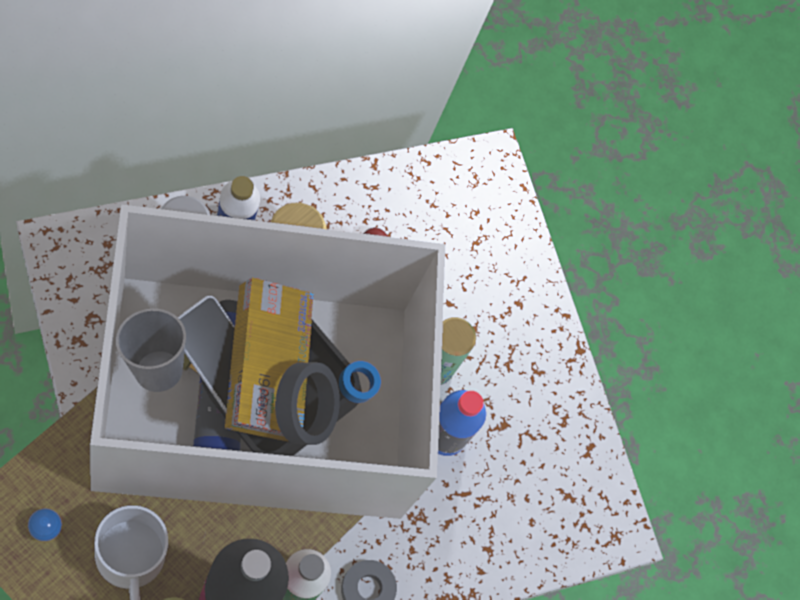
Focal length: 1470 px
the cup seen at 153,348 depth estimate ... 180 cm
the surface at 642,0 to the surface at 116,351 straight line ... 195 cm
the cup seen at 153,348–the bottle seen at 459,420 distance ... 39 cm
